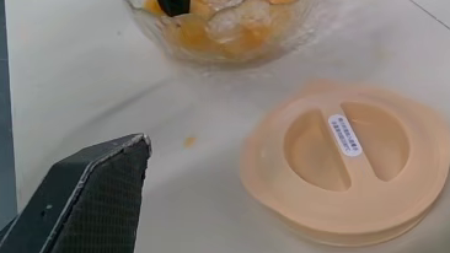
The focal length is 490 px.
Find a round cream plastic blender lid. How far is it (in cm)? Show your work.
Location: (348, 160)
Endpoints: (257, 128), (434, 198)
Size in pixels = sqrt((434 - 257)^2 + (198 - 128)^2) = 190 px
Physical size: about 12.4 cm
Distance = focal length * physical size / size in pixels = 490 * 12.4 / 190 = 32.0 cm
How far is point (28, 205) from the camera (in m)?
0.068
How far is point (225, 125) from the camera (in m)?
0.375
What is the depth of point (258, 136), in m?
0.330
